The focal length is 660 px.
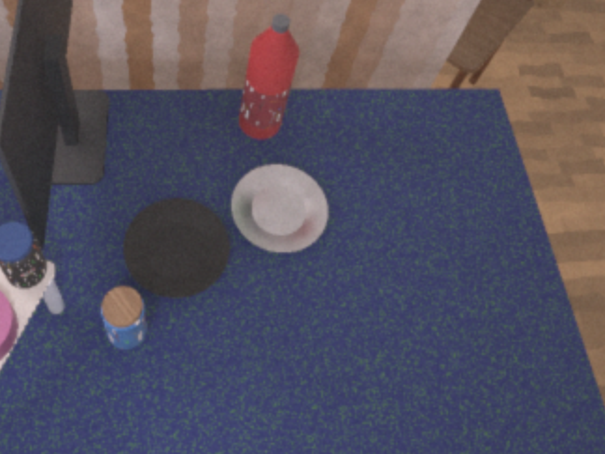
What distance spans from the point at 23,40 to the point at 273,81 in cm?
45.1

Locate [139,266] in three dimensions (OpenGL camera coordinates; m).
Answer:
(-0.292, -0.070, -1.175)

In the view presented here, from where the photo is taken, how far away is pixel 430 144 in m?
1.408

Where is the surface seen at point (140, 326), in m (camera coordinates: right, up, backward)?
(-0.257, -0.157, -1.054)

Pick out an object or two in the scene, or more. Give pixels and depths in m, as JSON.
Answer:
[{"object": "plate", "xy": [176, 247], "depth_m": 1.211}, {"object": "bottle", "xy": [267, 79], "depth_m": 1.160}]

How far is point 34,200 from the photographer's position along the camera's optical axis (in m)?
0.988

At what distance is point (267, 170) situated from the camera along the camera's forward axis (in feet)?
4.258

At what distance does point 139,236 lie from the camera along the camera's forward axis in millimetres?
1198

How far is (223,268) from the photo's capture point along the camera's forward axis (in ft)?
3.922

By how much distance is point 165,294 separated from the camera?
3.797ft

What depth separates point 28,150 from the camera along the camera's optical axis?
3.068ft

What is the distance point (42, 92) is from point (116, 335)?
1.338ft

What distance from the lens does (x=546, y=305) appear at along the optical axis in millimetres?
1302
